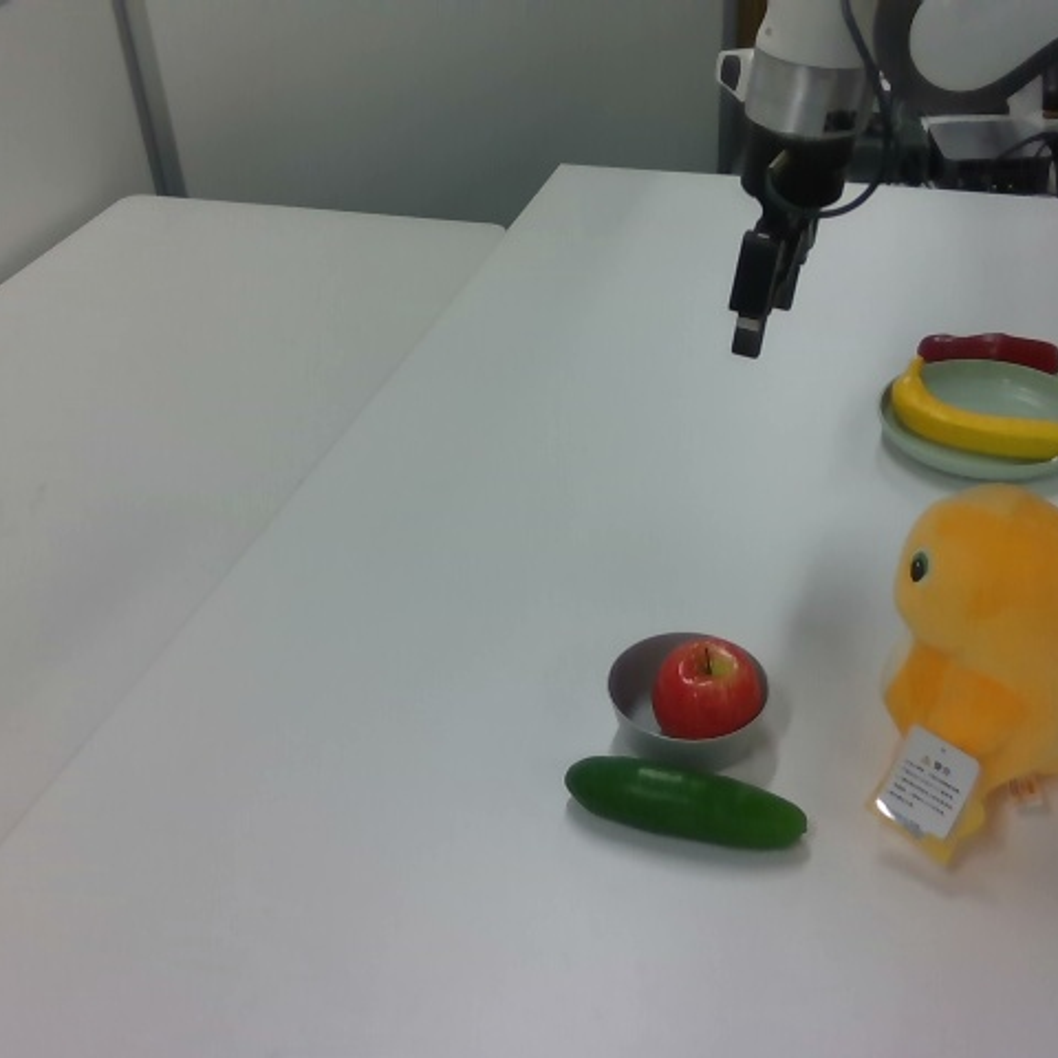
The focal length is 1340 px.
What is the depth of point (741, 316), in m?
1.010
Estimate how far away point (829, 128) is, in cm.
92.9
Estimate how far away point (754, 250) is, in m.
0.965
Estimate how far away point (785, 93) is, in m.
0.922
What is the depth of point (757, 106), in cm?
94.6
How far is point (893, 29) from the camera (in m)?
0.811
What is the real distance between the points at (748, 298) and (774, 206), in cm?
6.8
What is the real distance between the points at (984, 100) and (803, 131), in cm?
14.2
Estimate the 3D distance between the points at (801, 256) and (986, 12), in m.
0.300
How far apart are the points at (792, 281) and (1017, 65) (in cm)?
30.6
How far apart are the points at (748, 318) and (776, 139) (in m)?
0.129
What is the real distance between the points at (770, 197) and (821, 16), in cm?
13.1
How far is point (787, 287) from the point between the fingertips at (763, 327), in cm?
4.7
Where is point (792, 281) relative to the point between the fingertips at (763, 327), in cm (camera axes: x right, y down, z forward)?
2.6, -4.0, 1.5
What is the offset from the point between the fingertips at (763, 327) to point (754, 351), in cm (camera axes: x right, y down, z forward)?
-1.5, 2.5, -4.1
